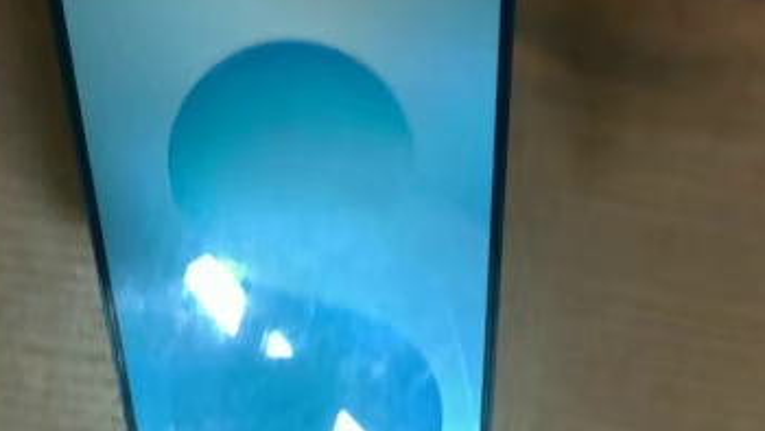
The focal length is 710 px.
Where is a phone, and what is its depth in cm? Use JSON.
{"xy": [285, 16], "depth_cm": 11.6}
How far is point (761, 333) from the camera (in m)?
0.151
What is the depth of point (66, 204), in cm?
13.5
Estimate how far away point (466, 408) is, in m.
0.147
